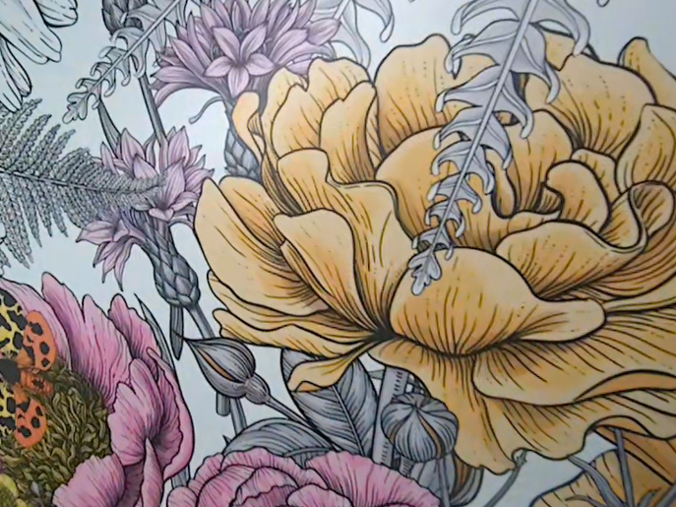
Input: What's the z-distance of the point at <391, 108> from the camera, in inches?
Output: 17.9 in.
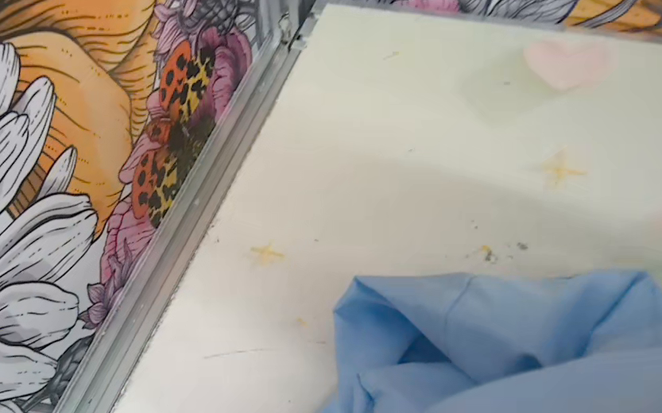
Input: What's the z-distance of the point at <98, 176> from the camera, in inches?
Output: 13.5 in.
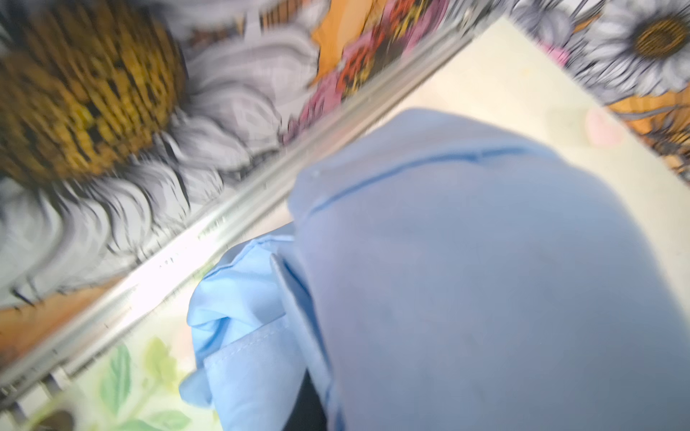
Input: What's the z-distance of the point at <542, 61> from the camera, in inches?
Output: 12.7 in.
